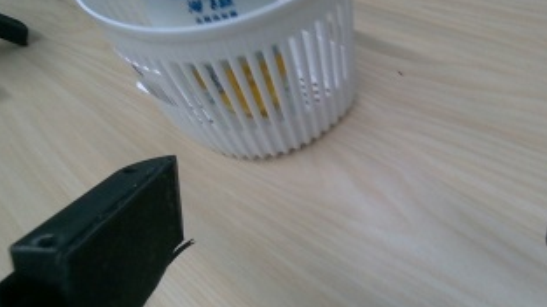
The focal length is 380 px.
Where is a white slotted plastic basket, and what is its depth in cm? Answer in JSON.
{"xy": [249, 75], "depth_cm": 19.4}
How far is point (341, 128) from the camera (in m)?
0.25
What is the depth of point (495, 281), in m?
0.17
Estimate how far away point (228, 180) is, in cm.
23.4
